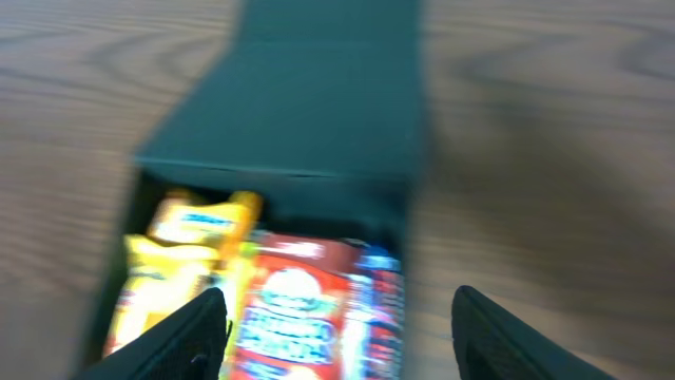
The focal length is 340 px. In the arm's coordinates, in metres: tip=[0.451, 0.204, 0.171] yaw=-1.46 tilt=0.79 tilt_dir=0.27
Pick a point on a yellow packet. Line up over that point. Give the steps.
Yellow packet: at (170, 269)
Spot straight below the gripper: (368, 313)
Gap right in the image ~ -0.125 m
Gap up in the image ~ 0.025 m
Image right, in the arm's axes = (cos(yaw), sin(yaw)) = (cos(-1.46), sin(-1.46)) = (0.111, -0.994)
Image up, in the arm's axes = (-sin(yaw), cos(yaw)) = (0.994, 0.111)
Move = gap right * image right + gap up * image up = -0.125 * (0.111, -0.994) + 0.025 * (0.994, 0.111) = (0.011, 0.127) m
Target = tip + move = (0.451, 0.204) + (0.011, 0.127) = (0.462, 0.331) m
Distance to move = sqrt(0.011**2 + 0.127**2) = 0.127 m
Lined up before the move (within 0.02 m)? 0.127 >= 0.02, so no
